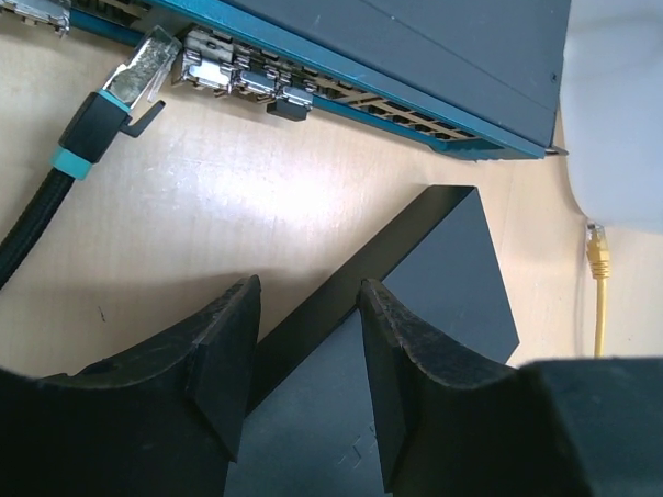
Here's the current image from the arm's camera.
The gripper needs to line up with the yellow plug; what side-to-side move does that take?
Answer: 209mm to the right.
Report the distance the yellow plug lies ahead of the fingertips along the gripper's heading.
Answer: Approximately 115mm.
